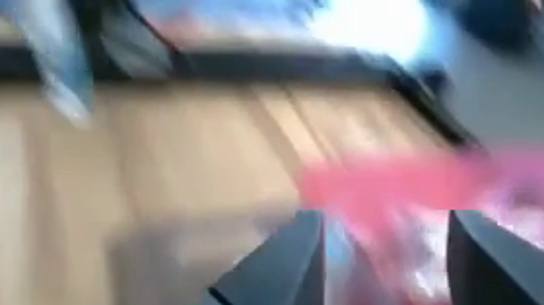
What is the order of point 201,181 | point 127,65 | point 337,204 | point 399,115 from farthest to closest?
1. point 399,115
2. point 127,65
3. point 201,181
4. point 337,204

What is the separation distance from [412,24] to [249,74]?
313.8 cm

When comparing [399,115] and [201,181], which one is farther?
[399,115]

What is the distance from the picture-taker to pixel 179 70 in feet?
2.220

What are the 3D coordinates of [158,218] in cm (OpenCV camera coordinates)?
(-8.4, 4.9, 49.3)

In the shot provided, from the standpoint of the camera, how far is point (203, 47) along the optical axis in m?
0.755

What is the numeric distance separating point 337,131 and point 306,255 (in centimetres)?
57.8

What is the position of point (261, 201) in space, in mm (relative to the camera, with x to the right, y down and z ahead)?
(-7, 40, 536)

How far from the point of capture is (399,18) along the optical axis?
3.710 m

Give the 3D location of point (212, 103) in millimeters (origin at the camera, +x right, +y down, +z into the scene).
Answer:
(-59, -51, 662)

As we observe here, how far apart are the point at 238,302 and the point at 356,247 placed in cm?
30.8

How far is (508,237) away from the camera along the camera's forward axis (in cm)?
8.9

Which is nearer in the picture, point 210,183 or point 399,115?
point 210,183

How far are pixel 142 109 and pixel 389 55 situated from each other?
34.6 centimetres

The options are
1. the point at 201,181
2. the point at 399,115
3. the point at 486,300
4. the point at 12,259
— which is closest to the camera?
the point at 486,300

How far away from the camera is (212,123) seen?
0.627m

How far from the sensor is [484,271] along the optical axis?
0.082 meters

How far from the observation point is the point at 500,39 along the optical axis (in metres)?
3.447

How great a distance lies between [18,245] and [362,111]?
39.2 centimetres

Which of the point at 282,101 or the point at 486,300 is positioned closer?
the point at 486,300

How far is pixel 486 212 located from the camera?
54.0 cm

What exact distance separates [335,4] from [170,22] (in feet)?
9.594

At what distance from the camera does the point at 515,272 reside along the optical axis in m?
0.077
